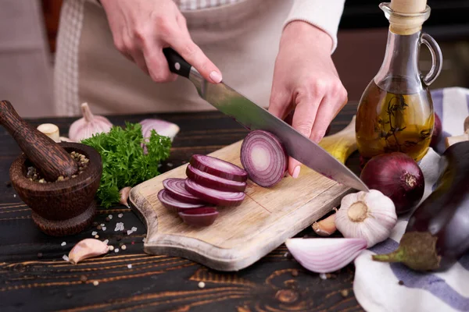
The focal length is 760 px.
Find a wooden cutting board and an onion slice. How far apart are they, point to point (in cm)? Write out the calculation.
Wooden cutting board: pixel (240, 221), depth ~ 83.7 cm
Onion slice: pixel (325, 252), depth ~ 78.8 cm
Difference in the image plane ~ 9.2 cm
Depth difference = 83.7 - 78.8 = 4.9 cm
Straight-line distance = sqrt(difference in the image plane**2 + depth difference**2) = sqrt(9.2**2 + 4.9**2) = 10.4 cm
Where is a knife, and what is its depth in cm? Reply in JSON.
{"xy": [265, 122], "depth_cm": 89.0}
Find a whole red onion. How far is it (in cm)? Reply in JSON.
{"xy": [395, 179], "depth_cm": 81.8}
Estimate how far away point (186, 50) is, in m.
0.935
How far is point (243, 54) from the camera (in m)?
1.155
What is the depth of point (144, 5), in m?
0.961
